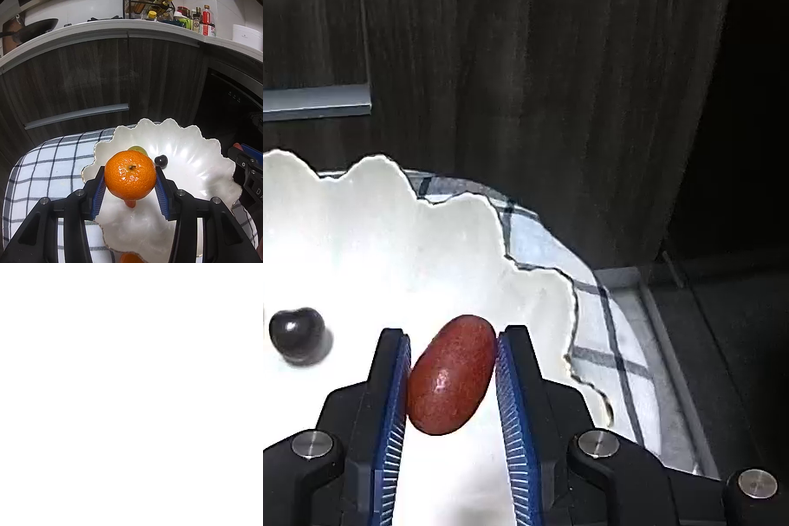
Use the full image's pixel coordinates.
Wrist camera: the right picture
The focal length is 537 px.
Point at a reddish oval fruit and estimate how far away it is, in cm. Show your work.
Position in the image: (450, 387)
Endpoints: (418, 359), (486, 392)
Size in the image = sqrt((486 - 418)**2 + (392 - 359)**2) = 76 px
Real size ~ 1.6 cm
Distance from the camera = focal length * real size / size in the image = 537 * 1.6 / 76 = 11.3 cm
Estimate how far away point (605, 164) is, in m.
0.70
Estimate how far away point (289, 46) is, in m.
0.56
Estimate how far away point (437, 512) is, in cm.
20.0
